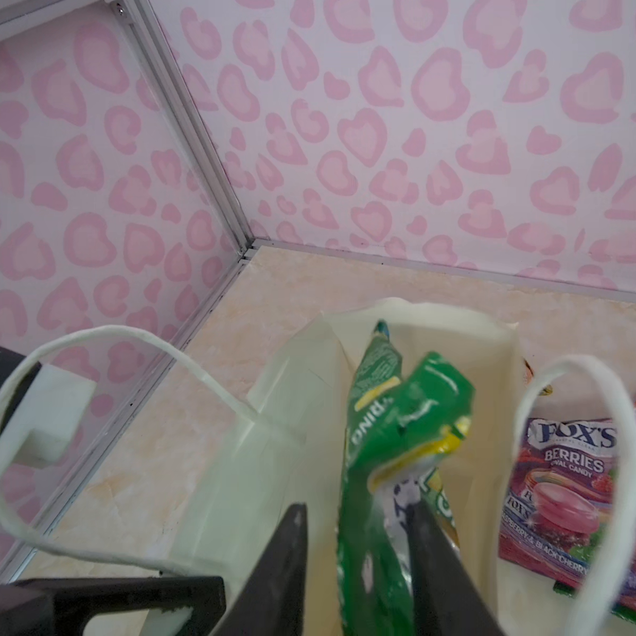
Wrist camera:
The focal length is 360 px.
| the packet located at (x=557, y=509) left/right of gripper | right |
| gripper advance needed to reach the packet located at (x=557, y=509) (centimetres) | 15.6 |
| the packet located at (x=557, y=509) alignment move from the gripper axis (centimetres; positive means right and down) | 18.3, 19.9 |
